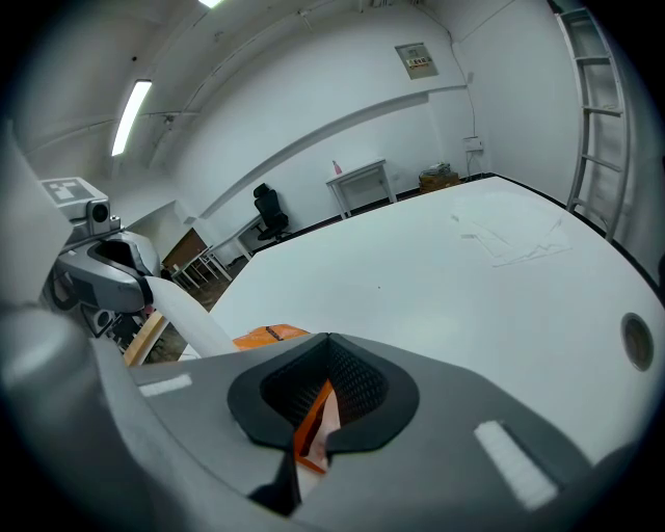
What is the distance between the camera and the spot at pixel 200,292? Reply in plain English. Roughly 297 centimeters.
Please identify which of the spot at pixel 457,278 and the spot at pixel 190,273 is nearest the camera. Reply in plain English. It's the spot at pixel 457,278.
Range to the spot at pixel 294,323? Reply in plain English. The depth is 22 centimeters.
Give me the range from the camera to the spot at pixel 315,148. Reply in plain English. Somewhere near 190 centimeters.
